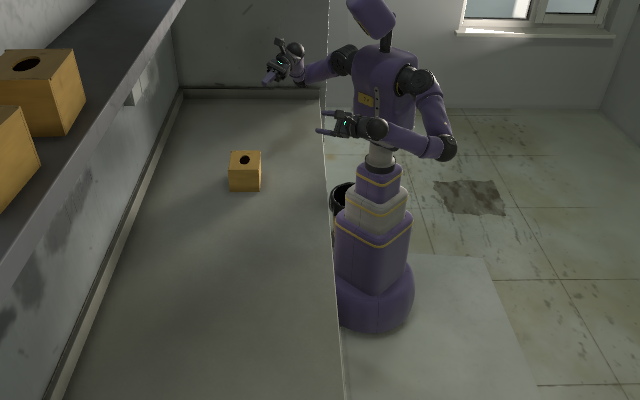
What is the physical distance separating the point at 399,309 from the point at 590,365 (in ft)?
2.763

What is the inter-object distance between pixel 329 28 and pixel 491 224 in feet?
6.026

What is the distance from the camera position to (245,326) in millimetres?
1253

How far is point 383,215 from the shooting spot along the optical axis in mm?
1975

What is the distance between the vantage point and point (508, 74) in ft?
13.050

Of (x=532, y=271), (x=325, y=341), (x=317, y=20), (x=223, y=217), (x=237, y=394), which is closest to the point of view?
(x=237, y=394)

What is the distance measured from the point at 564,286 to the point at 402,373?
3.356ft

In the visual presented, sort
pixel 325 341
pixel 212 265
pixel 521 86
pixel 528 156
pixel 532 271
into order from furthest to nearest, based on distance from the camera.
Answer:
1. pixel 521 86
2. pixel 528 156
3. pixel 532 271
4. pixel 212 265
5. pixel 325 341

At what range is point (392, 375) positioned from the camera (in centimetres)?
211.1

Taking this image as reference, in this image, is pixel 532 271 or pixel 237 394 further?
pixel 532 271

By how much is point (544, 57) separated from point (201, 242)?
3.400 meters

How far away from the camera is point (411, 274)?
2.317 m

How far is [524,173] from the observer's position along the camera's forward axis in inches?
133.01

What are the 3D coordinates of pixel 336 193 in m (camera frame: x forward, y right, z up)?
(2.729, 0.088, 0.035)

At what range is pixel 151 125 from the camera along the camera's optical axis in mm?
1814

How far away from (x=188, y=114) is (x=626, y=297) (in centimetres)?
225.0

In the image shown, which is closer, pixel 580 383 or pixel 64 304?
pixel 64 304

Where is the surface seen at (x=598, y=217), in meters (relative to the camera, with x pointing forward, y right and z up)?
(3.016, 1.647, -0.104)

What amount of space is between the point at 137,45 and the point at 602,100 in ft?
13.464

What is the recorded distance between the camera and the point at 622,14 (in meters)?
3.732

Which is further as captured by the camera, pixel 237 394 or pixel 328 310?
pixel 328 310

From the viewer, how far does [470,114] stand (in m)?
4.049

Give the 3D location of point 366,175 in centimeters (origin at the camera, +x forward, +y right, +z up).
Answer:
(196.0, 17.9, 9.4)
